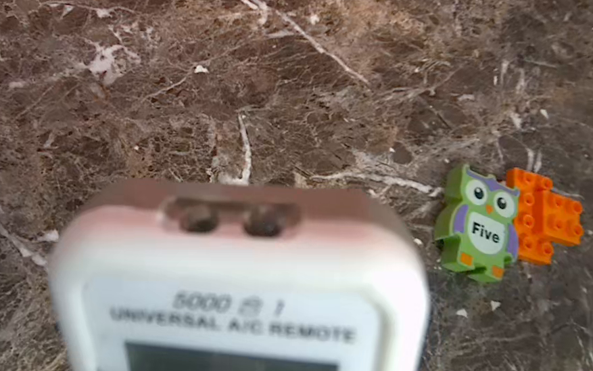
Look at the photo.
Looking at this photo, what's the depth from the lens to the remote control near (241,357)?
58mm

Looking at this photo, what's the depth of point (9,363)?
231mm

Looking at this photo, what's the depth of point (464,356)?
329mm

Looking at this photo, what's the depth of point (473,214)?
337mm

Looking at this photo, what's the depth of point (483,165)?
375mm

